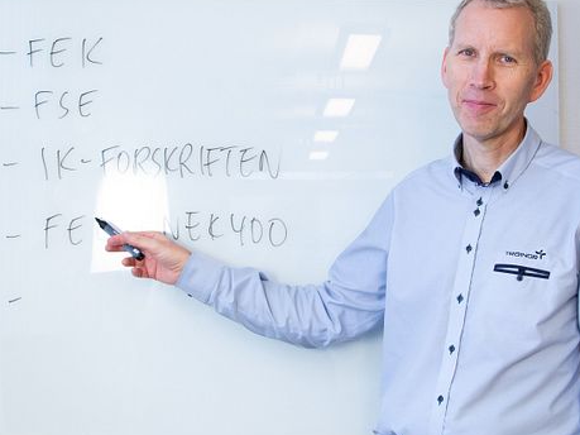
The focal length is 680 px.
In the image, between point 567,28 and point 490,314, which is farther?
point 567,28

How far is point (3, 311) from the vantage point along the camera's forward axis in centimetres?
151

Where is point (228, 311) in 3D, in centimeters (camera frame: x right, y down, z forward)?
(-13, 20, 145)

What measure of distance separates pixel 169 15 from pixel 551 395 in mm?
1109

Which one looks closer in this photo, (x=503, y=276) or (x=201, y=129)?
(x=503, y=276)

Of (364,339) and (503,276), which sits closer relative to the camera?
(503,276)

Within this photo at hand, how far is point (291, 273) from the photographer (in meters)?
1.56

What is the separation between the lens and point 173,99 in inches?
60.5

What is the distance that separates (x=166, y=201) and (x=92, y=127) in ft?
0.78

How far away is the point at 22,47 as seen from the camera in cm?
151

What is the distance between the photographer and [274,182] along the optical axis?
5.10 feet

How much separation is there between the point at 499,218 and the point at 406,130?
0.37 m

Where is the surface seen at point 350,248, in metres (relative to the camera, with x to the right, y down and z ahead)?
(0.13, 0.07, 1.49)

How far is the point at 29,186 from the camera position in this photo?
4.97 ft

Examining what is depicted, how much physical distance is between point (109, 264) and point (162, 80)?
0.43 m

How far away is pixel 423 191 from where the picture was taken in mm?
1407

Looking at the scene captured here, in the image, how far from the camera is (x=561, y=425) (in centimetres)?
124

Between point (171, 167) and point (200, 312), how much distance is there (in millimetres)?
336

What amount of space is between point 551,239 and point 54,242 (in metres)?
1.04

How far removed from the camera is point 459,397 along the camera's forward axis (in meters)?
1.25

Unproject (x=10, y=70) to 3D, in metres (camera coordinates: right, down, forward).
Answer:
(-0.63, -0.33, 1.51)
